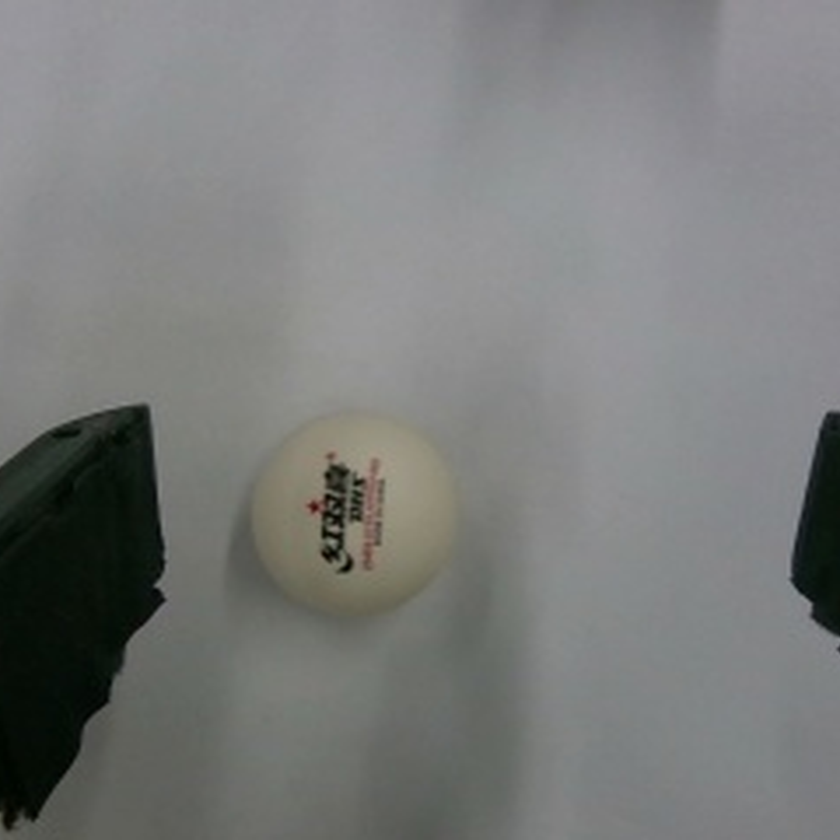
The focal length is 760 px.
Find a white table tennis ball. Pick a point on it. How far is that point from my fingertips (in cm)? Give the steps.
Where the fingertips would meet: pixel (474, 471), depth ≈ 11.4 cm
White table tennis ball: pixel (355, 491), depth ≈ 13.2 cm
Forward = object depth - fingertip depth = 13.2 - 11.4 = 1.8 cm
Right of the fingertips ≈ -1.9 cm
Down from the fingertips ≈ 0.5 cm
Distance = sqrt(forward^2 + right^2 + down^2) = sqrt(1.8^2 + (-1.9)^2 + 0.5^2) = 2.7 cm
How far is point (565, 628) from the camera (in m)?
0.168
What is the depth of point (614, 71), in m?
0.192
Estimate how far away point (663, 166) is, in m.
0.188
